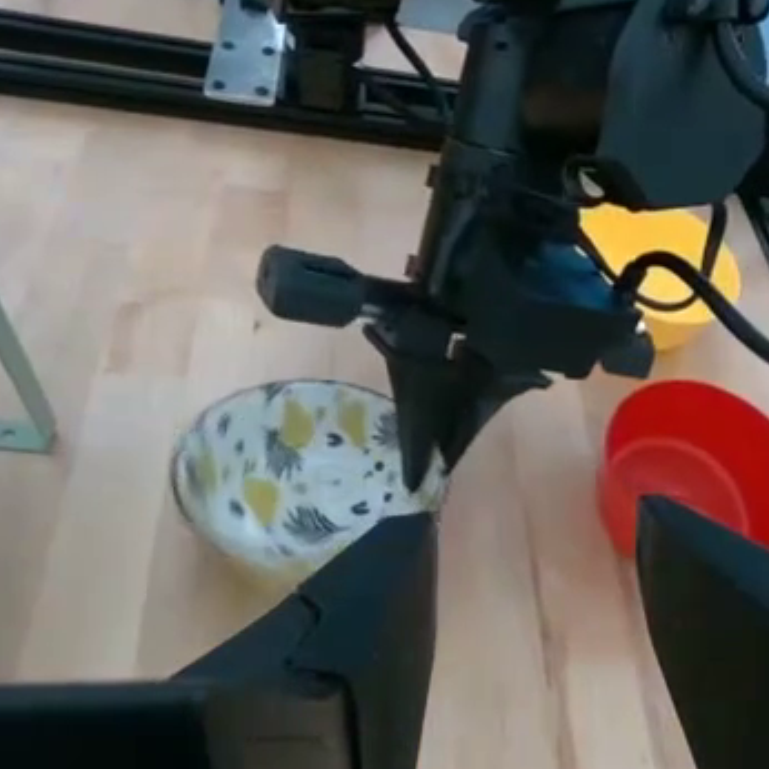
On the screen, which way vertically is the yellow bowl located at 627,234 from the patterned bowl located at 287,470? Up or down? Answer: up
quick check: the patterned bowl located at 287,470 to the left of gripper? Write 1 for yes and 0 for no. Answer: 1
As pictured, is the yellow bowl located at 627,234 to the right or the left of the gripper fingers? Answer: right
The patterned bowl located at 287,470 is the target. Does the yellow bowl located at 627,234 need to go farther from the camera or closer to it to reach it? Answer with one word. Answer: closer
